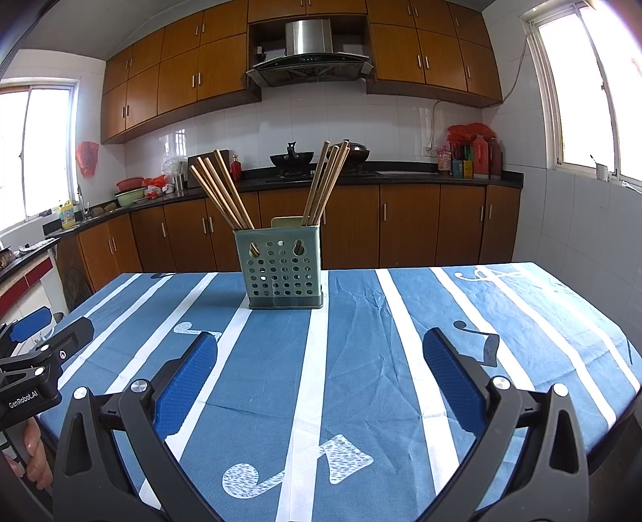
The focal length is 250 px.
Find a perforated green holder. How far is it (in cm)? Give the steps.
Location: (281, 278)
Endpoints: (276, 217), (280, 308)
Size in the image = sqrt((280 - 276)^2 + (308 - 217)^2) = 91 px
Real size: about 15.8 cm
Distance from the camera = focal length * real size / size in the image = 250 * 15.8 / 91 = 43.4 cm
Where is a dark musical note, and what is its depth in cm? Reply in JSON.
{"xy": [491, 345], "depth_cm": 28.4}
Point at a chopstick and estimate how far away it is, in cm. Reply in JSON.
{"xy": [306, 216], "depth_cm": 35.2}
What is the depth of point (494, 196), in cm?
143.0
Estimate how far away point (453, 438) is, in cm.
17.1
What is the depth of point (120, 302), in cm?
43.2
